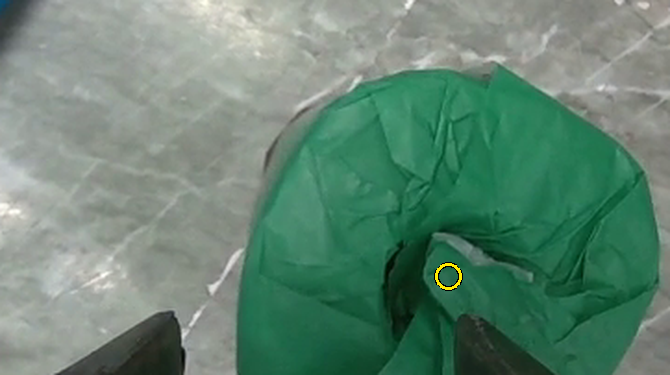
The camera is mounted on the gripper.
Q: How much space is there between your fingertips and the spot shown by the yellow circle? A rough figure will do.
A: 5 cm
